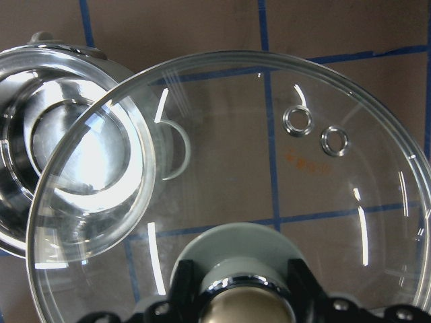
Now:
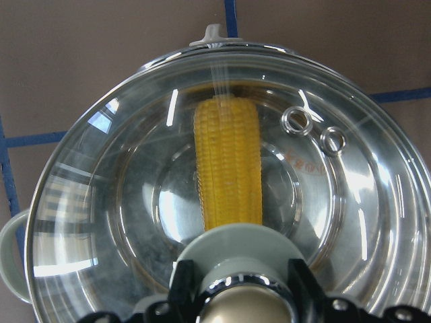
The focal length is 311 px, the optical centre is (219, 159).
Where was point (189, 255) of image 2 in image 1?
moved
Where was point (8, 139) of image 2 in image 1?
out of view
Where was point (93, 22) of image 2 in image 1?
out of view
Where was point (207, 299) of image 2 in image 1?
moved
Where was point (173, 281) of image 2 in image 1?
on the gripper
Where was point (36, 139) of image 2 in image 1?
out of view
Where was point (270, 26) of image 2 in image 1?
[112, 25]
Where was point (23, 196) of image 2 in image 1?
out of view
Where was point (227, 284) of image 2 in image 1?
moved
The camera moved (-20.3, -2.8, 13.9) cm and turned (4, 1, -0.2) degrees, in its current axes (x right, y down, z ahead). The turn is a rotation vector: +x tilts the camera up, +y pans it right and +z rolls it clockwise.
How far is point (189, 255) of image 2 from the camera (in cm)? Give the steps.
In image 1: it moved, so can't triangulate
Estimated depth ≈ 14.8 cm
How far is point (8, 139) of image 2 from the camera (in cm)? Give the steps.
In image 1: out of view, so can't triangulate
Estimated depth ≈ 30.7 cm
